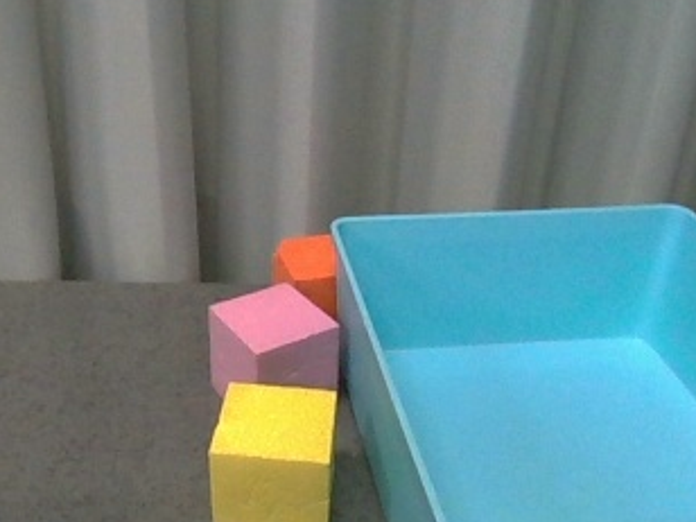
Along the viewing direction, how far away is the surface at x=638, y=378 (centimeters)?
About 61.8 centimeters.
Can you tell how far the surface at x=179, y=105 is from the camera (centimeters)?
About 65.4 centimeters.
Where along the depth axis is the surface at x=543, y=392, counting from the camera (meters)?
About 0.598 meters.
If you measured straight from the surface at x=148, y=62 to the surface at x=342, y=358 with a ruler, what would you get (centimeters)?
About 24.8 centimeters.
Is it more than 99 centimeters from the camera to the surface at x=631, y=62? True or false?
False.
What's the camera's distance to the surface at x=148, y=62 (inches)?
About 24.6 inches.
